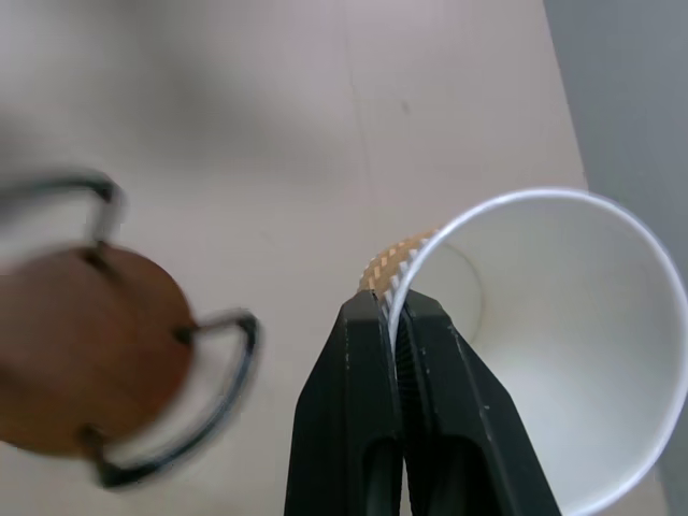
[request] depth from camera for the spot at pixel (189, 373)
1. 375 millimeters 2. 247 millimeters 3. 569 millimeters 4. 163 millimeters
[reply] 2.
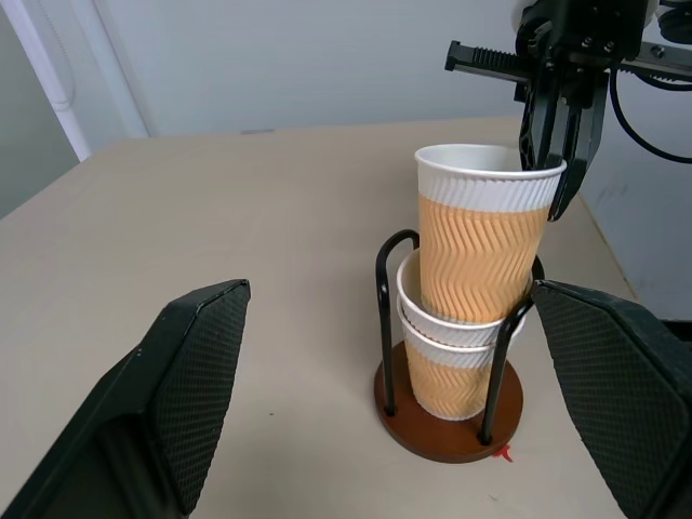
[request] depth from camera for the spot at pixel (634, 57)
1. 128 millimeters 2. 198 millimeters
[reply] 2.
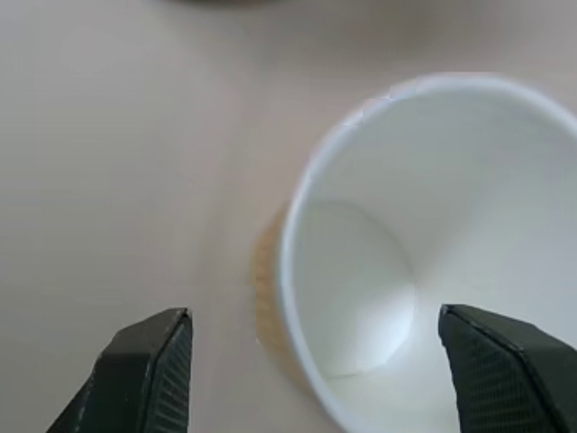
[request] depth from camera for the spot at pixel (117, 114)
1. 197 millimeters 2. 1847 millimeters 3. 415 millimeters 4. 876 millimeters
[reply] 1.
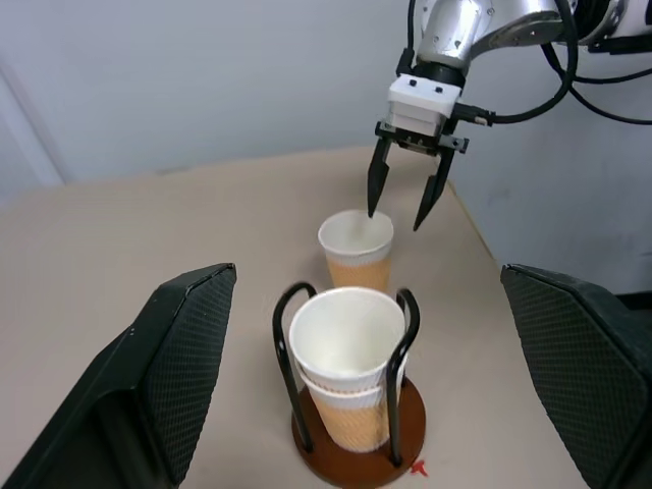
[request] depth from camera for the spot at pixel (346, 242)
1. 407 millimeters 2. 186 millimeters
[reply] 1.
